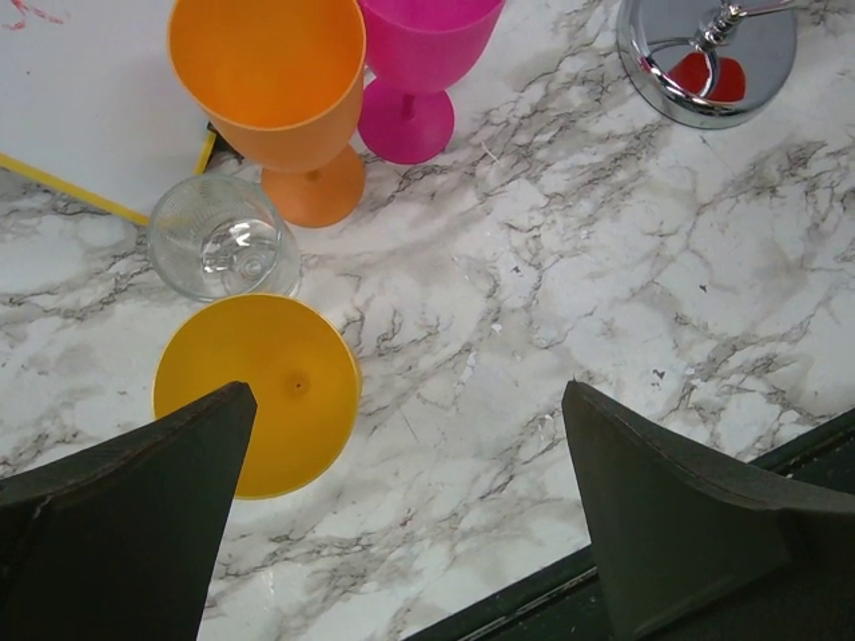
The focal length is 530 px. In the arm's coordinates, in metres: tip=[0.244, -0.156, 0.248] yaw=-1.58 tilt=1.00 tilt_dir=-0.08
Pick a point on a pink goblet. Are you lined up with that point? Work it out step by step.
Pink goblet: pixel (425, 43)
Spot straight below the gripper: (385, 393)
Error right in the image ≈ 0.013 m
Error up in the image ≈ 0.161 m
Image right, in the arm's axes = (cos(yaw), sin(yaw)) = (cos(-1.58), sin(-1.58)) = (-0.009, -1.000)
Image up, in the arm's axes = (-sin(yaw), cos(yaw)) = (1.000, -0.009)
Move = error right × image right + error up × image up = 0.013 × (-0.009, -1.000) + 0.161 × (1.000, -0.009) = (0.161, -0.014) m
Goal = tip + move = (0.244, -0.156) + (0.161, -0.014) = (0.405, -0.170) m
Distance to move = √(0.161² + (-0.014)²) = 0.162 m
Lined up (within 0.02 m)? 0.162 ≥ 0.02, so no
